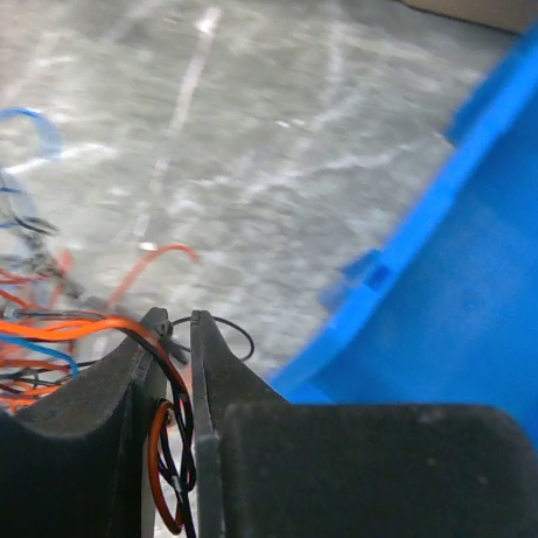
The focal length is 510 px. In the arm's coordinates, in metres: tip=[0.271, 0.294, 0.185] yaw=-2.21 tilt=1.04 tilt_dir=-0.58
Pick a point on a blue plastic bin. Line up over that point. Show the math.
Blue plastic bin: pixel (509, 311)
Spot straight below the gripper: (216, 331)
Error right in the image ≈ 0.179 m
Error up in the image ≈ 0.012 m
Image right, in the arm's axes = (cos(yaw), sin(yaw)) = (cos(-2.21), sin(-2.21)) = (-0.597, -0.803)
Image up, in the arm's axes = (-sin(yaw), cos(yaw)) = (0.803, -0.597)
Move = error right × image right + error up × image up = 0.179 × (-0.597, -0.803) + 0.012 × (0.803, -0.597) = (-0.097, -0.151) m
Goal = tip + move = (0.271, 0.294) + (-0.097, -0.151) = (0.174, 0.143) m
Distance to move = √((-0.097)² + (-0.151)²) = 0.179 m
Lined up before moving (within 0.02 m)? 0.179 ≥ 0.02, so no
